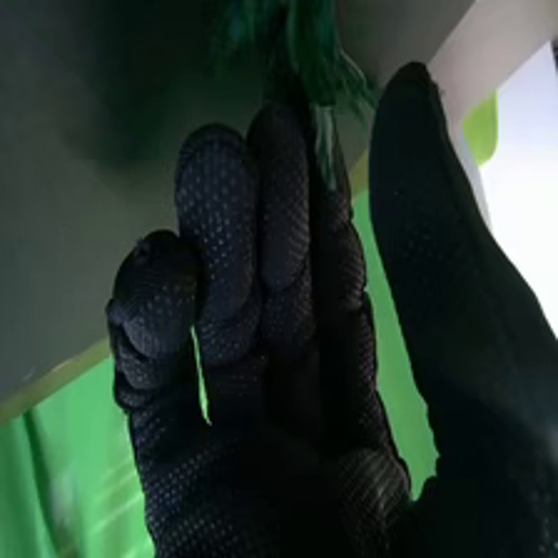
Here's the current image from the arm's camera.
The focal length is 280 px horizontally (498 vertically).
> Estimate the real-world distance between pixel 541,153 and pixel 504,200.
about 1.3 feet
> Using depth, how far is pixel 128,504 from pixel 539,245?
about 9.1 feet
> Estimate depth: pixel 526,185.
about 6.8 feet
